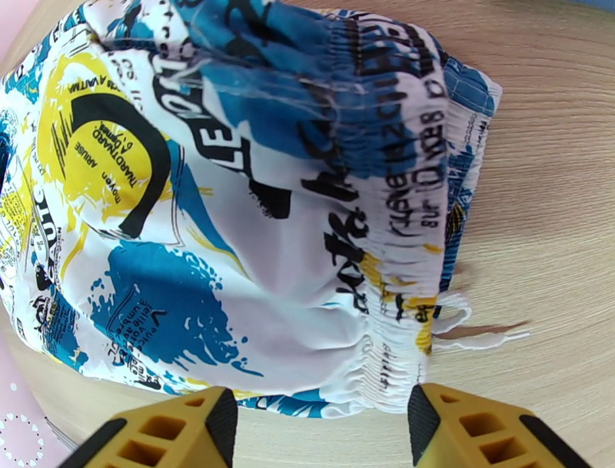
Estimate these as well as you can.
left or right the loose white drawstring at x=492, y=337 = Right
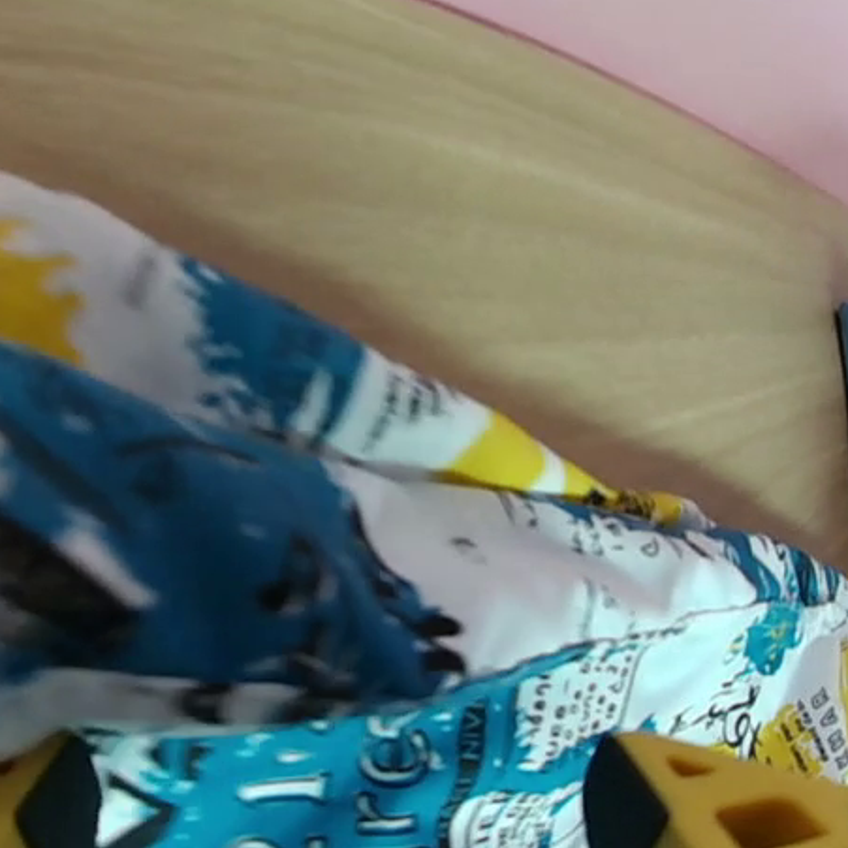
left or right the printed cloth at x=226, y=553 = Left
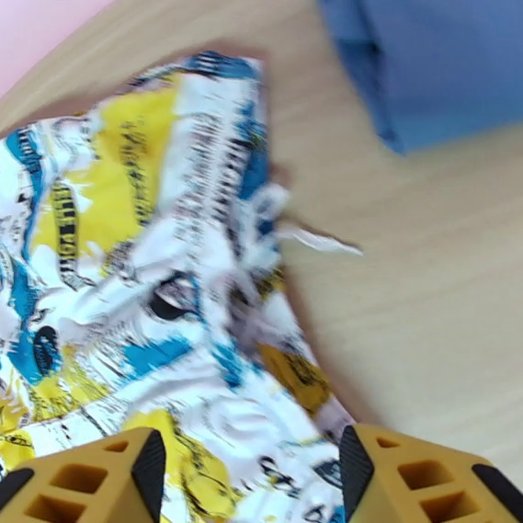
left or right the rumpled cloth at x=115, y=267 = Left
